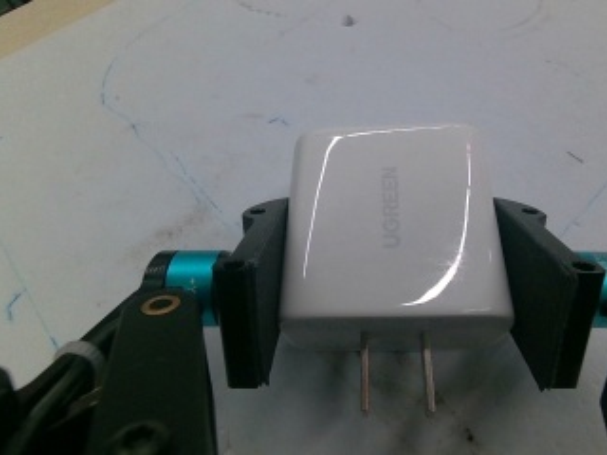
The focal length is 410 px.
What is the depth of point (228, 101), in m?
0.145
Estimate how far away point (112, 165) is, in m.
0.133
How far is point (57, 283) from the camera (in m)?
0.111
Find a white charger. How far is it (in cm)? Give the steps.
Pixel: (395, 287)
Edges: (283, 272), (503, 266)
Span in the image = √((503 − 283)² + (272 − 266)²) = 220 px
Physical span ≈ 4.4 cm
Depth = focal length × physical span ÷ span in the image = 410 × 4.4 ÷ 220 = 8.2 cm
